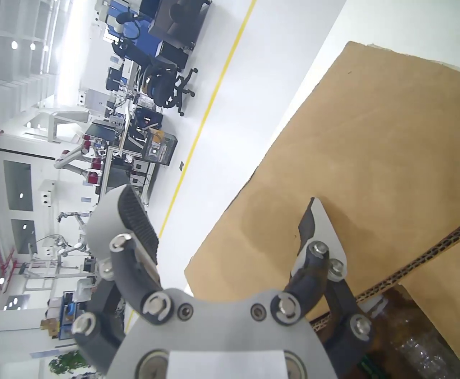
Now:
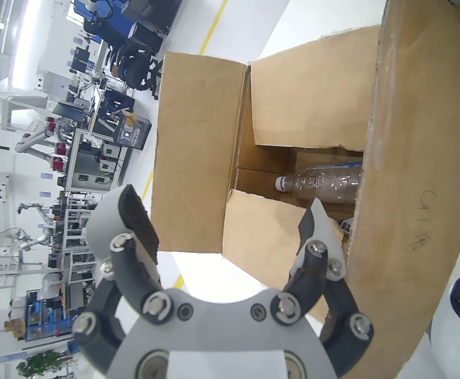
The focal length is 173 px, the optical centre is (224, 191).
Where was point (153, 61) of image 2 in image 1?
[179, 78]
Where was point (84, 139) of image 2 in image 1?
[116, 155]
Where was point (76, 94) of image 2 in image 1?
[112, 110]
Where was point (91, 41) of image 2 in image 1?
[125, 59]
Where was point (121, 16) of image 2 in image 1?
[148, 35]
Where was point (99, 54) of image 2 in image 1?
[130, 73]
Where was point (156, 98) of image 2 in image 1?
[181, 115]
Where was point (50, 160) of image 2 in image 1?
[86, 175]
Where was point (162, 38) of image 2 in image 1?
[187, 54]
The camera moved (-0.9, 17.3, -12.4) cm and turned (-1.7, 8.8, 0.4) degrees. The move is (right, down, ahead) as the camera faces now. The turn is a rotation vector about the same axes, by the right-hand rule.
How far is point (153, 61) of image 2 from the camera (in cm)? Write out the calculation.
In image 1: (179, 78)
Lens distortion: too large to triangulate
Estimated depth ≈ 279.9 cm
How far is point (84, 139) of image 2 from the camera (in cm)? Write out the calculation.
In image 1: (116, 155)
Lens distortion: too large to triangulate
Estimated depth ≈ 321.2 cm
